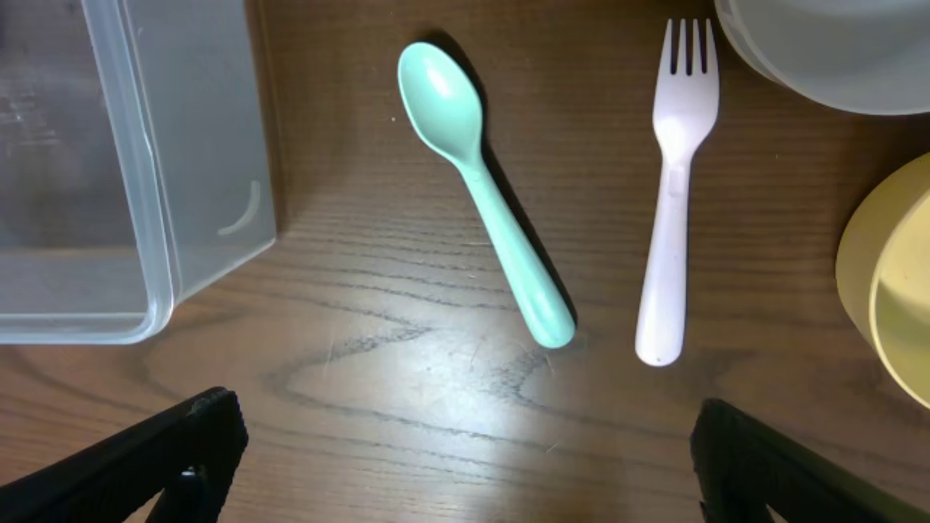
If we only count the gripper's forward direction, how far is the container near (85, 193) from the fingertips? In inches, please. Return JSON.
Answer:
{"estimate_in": 7.3}
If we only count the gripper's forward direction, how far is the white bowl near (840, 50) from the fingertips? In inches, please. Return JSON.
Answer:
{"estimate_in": 5.4}
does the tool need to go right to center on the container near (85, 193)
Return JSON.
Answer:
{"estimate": false}
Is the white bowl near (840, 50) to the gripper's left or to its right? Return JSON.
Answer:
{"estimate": "right"}
